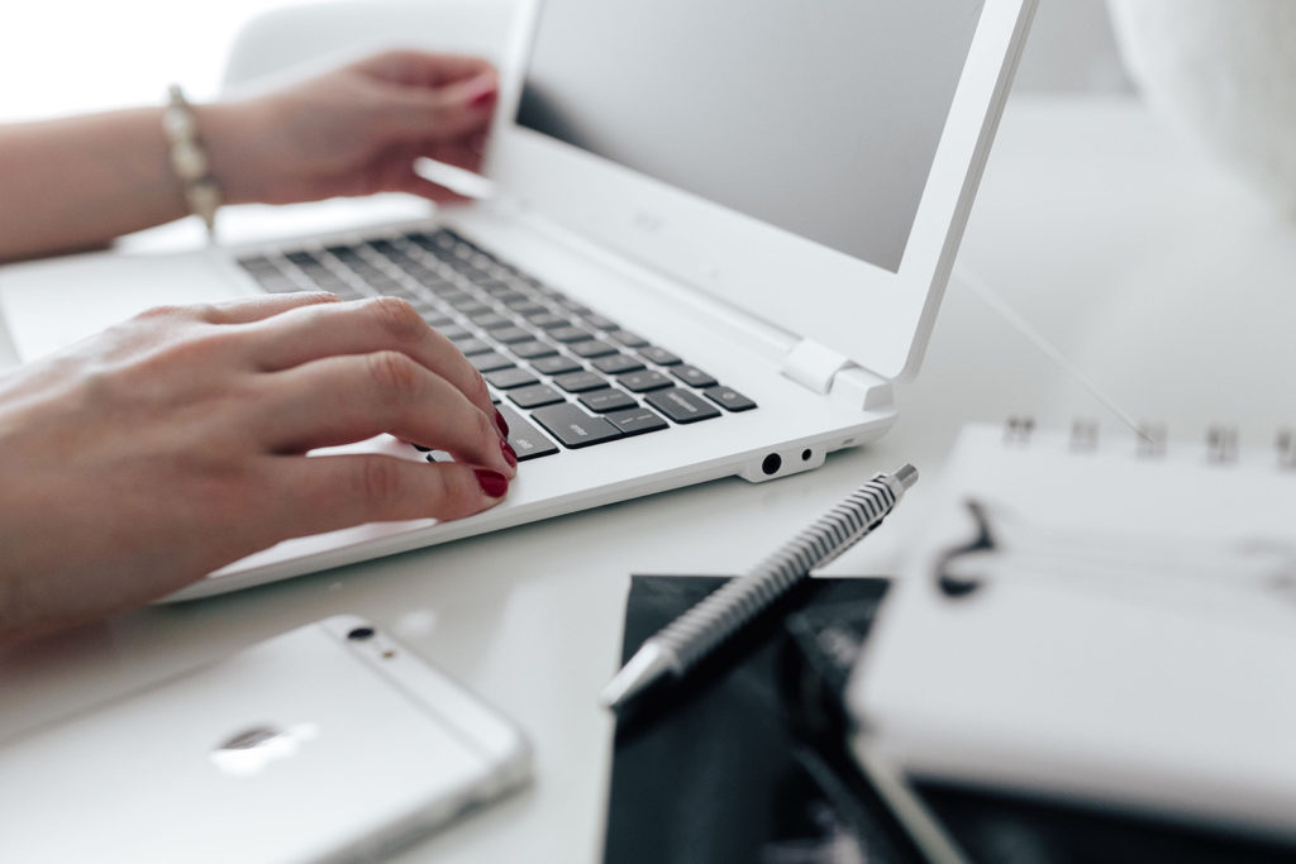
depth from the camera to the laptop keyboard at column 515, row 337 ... 559 millimetres
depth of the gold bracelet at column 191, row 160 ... 712 millimetres
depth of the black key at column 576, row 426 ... 485 millimetres
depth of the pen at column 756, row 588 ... 394 millimetres
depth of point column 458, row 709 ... 376 millimetres
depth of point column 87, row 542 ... 408 millimetres
